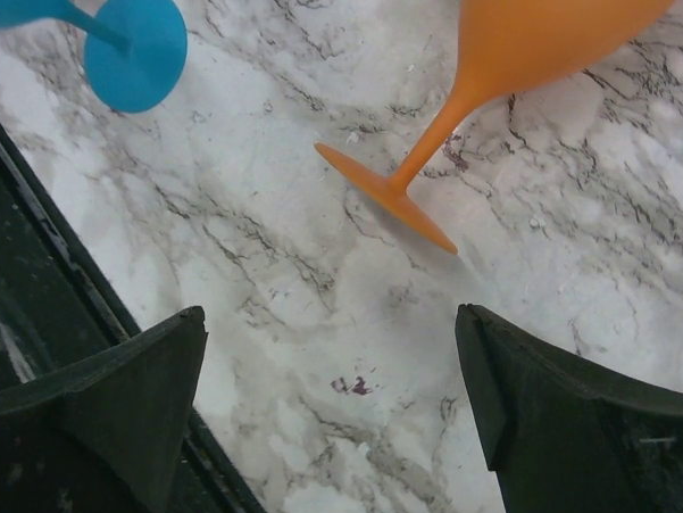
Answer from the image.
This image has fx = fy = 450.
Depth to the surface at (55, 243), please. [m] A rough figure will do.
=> 0.30 m.
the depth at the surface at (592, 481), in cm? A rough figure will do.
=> 7 cm.
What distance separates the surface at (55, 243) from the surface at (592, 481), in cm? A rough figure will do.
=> 33 cm.
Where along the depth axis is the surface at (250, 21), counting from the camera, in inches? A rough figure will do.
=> 10 in.
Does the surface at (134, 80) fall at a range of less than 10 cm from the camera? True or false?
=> False.
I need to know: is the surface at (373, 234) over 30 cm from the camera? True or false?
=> False.
